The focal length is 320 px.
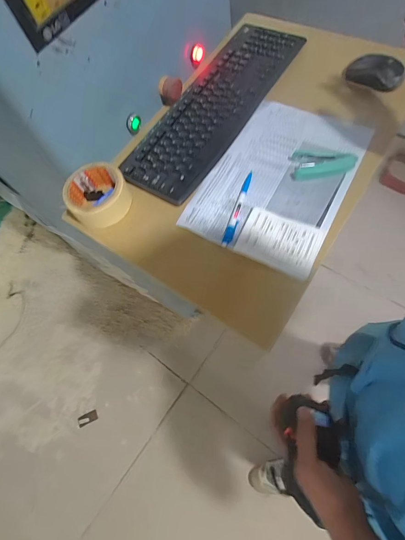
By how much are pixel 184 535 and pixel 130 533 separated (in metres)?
0.210

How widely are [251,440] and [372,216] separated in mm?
1185

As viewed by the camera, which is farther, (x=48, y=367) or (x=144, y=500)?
(x=48, y=367)

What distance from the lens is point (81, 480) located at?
135.8 cm

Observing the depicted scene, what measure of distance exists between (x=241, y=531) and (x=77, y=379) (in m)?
0.931

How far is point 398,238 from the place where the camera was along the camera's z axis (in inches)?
61.56

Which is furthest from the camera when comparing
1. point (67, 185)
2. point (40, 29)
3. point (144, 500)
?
point (144, 500)

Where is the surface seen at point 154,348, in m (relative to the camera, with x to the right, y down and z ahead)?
(-0.233, 0.378, 1.551)

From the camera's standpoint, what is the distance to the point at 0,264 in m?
1.770

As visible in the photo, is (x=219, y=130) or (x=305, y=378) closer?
(x=219, y=130)

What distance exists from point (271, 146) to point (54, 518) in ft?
5.343

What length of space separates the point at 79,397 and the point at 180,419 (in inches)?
19.53

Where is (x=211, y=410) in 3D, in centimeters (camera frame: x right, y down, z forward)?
(3.8, 60.8, 141.7)

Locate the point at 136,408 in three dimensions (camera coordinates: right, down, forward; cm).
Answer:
(-29.9, 62.1, 146.0)

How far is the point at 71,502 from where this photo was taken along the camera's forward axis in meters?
1.341

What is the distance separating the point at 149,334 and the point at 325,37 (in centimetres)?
133.5

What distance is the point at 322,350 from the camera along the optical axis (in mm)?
1430

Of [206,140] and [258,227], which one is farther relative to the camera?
[206,140]

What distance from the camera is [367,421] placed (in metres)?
0.417

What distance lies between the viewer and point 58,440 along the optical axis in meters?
1.425

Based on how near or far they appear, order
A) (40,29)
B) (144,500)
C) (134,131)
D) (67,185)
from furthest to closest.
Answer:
(144,500) → (134,131) → (67,185) → (40,29)

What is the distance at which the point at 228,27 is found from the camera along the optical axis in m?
0.678

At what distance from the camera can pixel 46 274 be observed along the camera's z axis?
6.095ft
